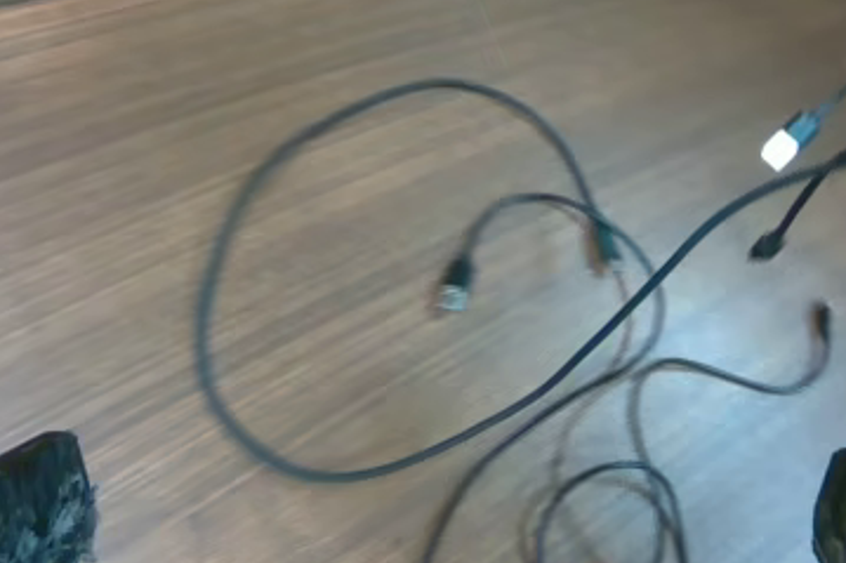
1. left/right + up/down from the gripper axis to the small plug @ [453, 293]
left by 0.5 cm, down by 15.3 cm
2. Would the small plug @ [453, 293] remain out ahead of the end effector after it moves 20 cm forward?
yes
